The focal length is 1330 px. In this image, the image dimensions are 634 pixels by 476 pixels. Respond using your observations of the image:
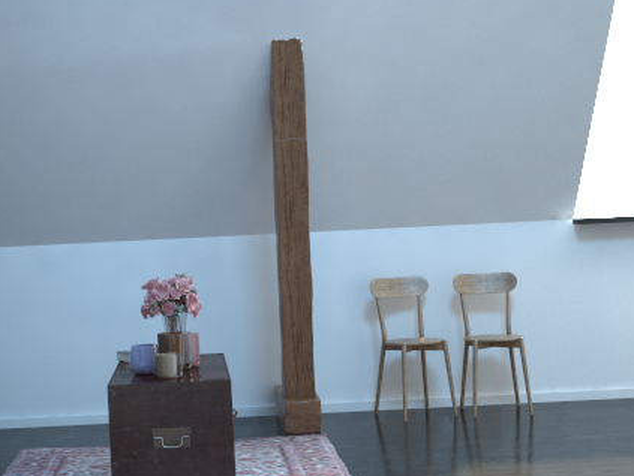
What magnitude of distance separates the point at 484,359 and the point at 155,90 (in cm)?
227

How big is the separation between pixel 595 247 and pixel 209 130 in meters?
2.17

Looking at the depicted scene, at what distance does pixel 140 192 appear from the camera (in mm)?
6729

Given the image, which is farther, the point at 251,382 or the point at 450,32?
the point at 251,382

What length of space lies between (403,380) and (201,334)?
3.60 ft

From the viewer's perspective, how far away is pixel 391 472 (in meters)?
5.38

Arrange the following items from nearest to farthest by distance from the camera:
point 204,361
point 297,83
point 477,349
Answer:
point 204,361
point 297,83
point 477,349

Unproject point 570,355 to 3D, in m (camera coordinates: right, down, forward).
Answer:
(1.32, 0.61, 7.17)

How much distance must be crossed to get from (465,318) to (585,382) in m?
0.76

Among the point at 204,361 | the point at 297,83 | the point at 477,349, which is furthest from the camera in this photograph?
the point at 477,349

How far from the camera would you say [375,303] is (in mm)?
7067

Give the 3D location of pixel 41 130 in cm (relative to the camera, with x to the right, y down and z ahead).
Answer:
(-135, -52, 640)

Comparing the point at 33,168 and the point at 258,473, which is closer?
the point at 258,473

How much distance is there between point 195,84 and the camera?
6.33 meters

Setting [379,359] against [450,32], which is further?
[379,359]

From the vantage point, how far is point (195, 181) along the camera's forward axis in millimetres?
6724

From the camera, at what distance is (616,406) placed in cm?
691

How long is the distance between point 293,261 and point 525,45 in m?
1.50

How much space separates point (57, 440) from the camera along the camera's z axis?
6424 mm

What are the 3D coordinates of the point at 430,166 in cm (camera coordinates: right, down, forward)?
(57, -36, 682)

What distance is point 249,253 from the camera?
276 inches

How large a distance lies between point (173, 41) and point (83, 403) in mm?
2028

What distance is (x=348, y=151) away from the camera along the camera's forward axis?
6.70 meters
